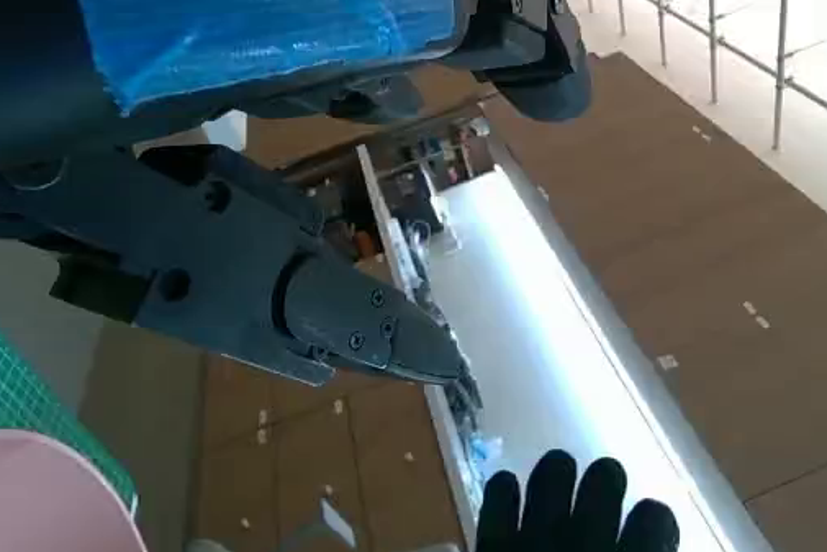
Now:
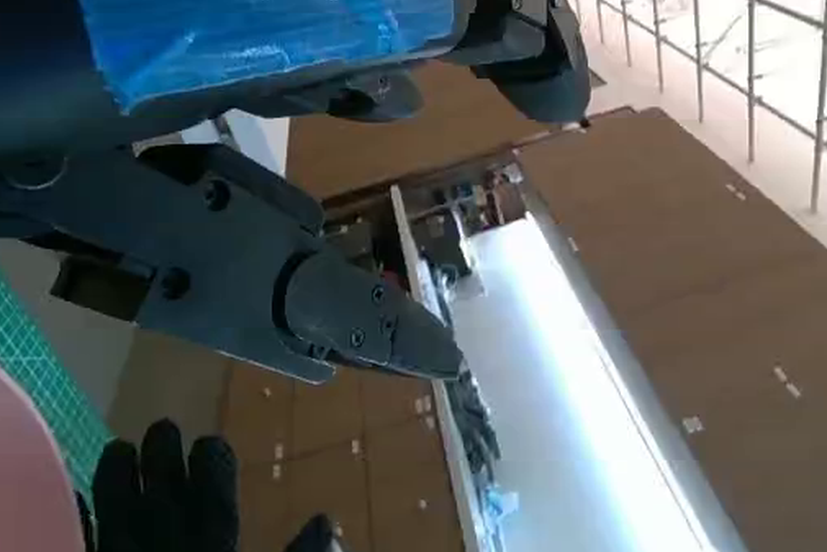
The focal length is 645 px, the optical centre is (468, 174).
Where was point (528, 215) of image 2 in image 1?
[497, 167]
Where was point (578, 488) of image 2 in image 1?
[560, 430]
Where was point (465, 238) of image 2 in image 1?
[436, 194]
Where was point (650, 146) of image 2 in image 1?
[615, 92]
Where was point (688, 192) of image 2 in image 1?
[654, 136]
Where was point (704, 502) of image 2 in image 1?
[682, 434]
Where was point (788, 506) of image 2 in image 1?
[760, 432]
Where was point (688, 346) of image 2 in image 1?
[660, 287]
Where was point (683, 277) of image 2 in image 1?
[653, 220]
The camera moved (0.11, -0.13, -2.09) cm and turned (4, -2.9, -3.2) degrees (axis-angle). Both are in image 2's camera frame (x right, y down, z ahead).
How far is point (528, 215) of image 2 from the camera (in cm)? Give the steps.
Same point in image 1: (497, 167)
Lens distortion: small
With the camera's turn undone = (497, 167) rotated by (-4, 2.9, 3.2) degrees = (529, 215)
Parallax in x = 529 - 528 = 1 px, too small to triangulate
Depth ≈ 367.6 cm
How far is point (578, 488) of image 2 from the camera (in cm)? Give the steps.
Same point in image 1: (560, 430)
Lens distortion: small
With the camera's turn undone = (560, 430) rotated by (-4, 2.9, 3.2) degrees = (581, 492)
Parallax in y = 492 - 488 = 4 px, too small to triangulate
Depth ≈ 214.0 cm
